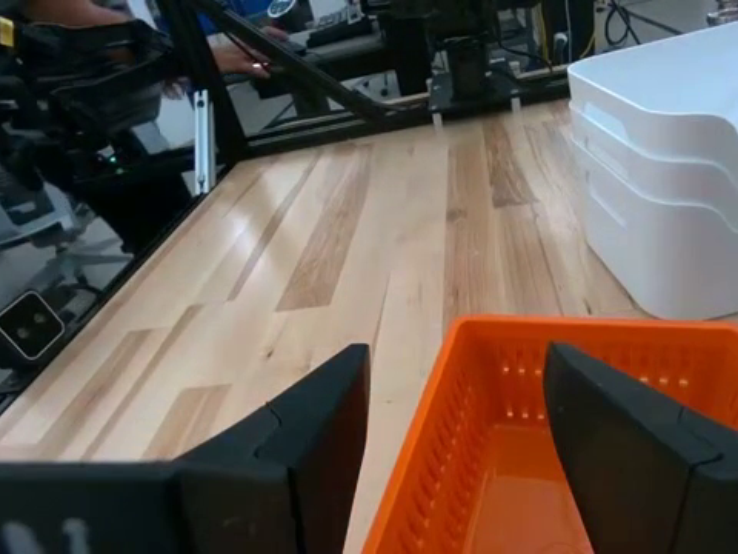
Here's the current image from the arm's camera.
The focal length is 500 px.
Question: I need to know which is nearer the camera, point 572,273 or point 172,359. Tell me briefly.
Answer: Point 572,273 sits closer.

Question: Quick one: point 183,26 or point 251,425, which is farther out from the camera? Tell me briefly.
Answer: The more distant is point 183,26.

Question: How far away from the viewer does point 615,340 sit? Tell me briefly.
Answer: It's roughly 7.6 inches from the lens.

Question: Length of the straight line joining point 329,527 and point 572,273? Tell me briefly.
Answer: Straight line: 11.9 inches.

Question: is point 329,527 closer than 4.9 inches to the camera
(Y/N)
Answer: Y

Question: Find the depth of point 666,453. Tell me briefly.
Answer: The camera is 2.3 inches from point 666,453.

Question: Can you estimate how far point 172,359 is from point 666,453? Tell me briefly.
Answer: My estimate is 14.8 inches.

